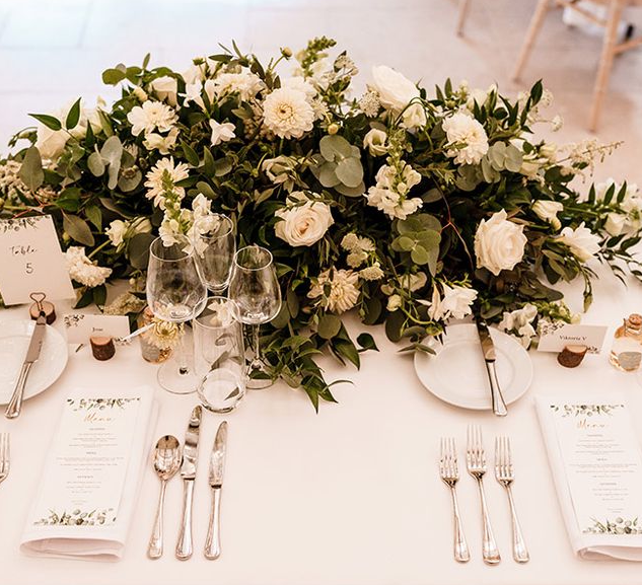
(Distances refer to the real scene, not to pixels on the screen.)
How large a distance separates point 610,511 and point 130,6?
3.63 m

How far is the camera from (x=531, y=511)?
1.28 m

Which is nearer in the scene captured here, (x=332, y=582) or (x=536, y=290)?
(x=332, y=582)

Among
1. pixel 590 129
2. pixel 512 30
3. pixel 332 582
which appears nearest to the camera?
pixel 332 582

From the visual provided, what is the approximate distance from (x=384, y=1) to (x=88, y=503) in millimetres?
3563

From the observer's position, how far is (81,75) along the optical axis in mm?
3646

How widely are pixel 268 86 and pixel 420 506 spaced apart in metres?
0.79

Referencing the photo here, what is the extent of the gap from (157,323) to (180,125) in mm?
381

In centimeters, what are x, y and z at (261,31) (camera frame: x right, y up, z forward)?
(-29, 125, 397)

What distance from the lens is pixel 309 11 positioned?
4.14 m

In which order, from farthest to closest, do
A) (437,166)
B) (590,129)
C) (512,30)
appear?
(512,30), (590,129), (437,166)

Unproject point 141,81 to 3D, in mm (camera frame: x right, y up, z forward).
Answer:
(-350, 411, 1621)

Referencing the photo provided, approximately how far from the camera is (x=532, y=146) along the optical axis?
1.57 metres

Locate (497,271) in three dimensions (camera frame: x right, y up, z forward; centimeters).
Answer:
(31, 4, 148)

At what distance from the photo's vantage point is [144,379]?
147 cm

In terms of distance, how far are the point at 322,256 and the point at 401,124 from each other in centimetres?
28

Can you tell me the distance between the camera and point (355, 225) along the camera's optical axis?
4.92 ft

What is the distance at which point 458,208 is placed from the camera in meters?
1.57

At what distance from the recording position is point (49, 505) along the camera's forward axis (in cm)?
124

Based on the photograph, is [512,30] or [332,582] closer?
[332,582]

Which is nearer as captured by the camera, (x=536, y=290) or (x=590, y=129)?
(x=536, y=290)

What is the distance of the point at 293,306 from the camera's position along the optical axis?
58.1 inches

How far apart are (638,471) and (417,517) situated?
36cm
